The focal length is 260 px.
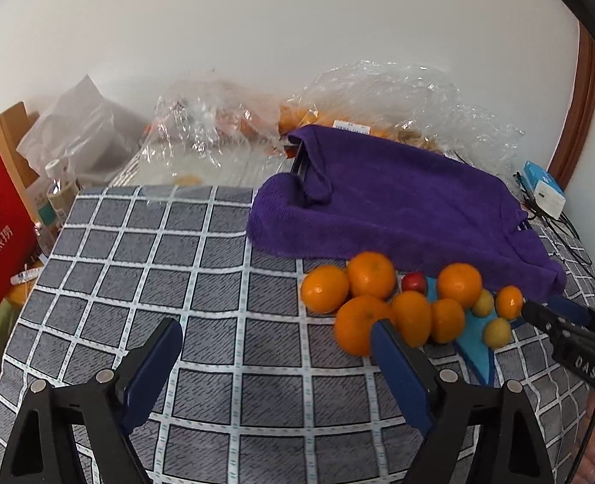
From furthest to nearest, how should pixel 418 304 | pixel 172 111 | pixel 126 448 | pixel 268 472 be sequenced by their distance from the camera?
pixel 172 111, pixel 418 304, pixel 268 472, pixel 126 448

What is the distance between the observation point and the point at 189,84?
0.31 metres

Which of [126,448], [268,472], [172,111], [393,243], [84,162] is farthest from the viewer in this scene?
[84,162]

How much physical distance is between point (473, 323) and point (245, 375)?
0.19 metres

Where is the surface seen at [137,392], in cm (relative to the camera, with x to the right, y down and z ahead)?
(-4.8, 4.6, 6.0)

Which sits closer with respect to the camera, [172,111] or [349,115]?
[172,111]

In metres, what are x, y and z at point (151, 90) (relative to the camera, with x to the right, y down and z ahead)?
(-0.285, -0.310, 0.406)

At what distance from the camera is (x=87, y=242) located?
0.19m

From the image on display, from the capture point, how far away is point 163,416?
115 mm

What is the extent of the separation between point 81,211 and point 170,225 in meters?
0.11

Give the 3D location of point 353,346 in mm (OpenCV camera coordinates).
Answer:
(35, 64, 151)

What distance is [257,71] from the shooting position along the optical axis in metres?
0.40

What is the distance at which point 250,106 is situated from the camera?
0.33 meters

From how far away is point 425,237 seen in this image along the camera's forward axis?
0.20 metres

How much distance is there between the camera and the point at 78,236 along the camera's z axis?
7.69 inches

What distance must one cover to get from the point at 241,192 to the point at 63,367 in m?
0.23

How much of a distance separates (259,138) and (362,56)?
271mm

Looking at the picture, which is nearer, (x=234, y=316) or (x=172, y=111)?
(x=234, y=316)

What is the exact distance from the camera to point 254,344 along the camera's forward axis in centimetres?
15.9

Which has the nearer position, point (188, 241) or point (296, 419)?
point (296, 419)

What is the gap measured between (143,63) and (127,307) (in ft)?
1.58

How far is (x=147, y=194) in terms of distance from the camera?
237mm

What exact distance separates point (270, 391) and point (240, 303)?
0.07 m
